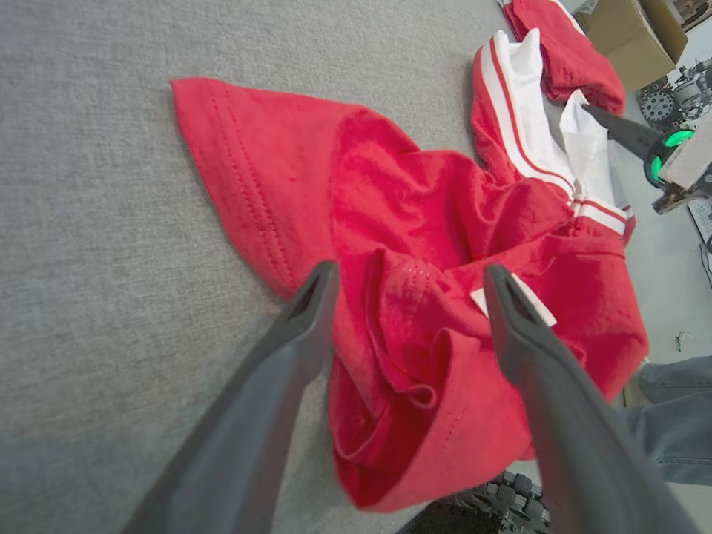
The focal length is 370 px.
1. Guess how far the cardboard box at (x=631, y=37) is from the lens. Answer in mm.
From where the picture was taken, the cardboard box at (x=631, y=37) is about 870 mm away.
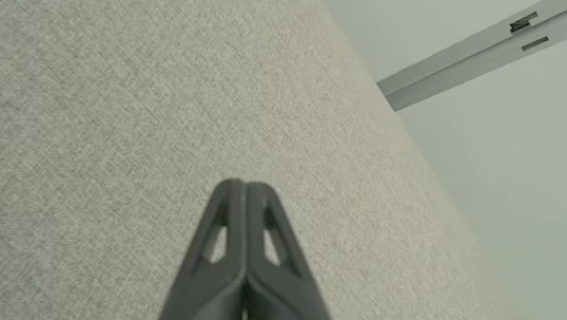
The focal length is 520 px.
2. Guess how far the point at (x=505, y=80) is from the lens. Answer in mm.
From where the picture was taken, the point at (x=505, y=80) is about 738 mm away.
